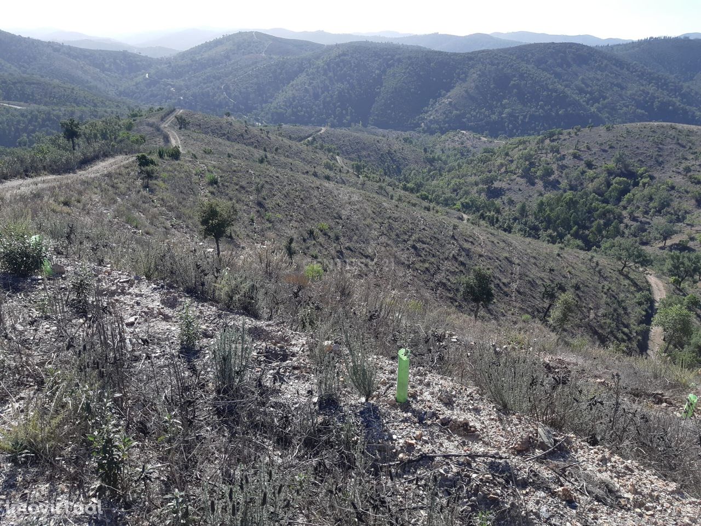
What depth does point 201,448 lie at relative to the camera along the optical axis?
3.11 meters

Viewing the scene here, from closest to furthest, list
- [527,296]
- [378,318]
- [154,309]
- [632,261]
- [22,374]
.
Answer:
[22,374] → [154,309] → [378,318] → [527,296] → [632,261]

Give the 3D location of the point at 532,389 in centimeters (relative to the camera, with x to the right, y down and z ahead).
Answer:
(202, 141, 441)

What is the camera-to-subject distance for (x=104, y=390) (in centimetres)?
339

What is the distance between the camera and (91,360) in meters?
3.69

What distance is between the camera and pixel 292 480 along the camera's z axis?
2943 mm

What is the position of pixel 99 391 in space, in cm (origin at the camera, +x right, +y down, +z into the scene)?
(-198, 101, 312)

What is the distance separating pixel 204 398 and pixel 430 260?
81.1 ft

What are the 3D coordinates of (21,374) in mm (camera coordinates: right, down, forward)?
(-3029, 1027, 3646)

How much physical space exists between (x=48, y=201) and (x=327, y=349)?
13.5m

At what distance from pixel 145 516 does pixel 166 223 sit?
16.8 m

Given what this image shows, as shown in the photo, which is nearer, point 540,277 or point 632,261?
point 540,277

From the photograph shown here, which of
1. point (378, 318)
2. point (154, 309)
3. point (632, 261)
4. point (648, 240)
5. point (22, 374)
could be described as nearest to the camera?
point (22, 374)

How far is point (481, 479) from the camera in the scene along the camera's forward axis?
3086 mm

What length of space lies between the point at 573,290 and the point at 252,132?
47.1m

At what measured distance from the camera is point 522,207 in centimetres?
6281

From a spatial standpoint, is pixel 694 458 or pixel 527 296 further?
pixel 527 296

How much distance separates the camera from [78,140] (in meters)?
35.7

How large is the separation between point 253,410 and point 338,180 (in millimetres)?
44808

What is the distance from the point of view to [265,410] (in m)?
3.62

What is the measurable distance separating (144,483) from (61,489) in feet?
1.75

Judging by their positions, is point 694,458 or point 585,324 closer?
point 694,458

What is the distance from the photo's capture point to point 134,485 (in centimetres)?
271
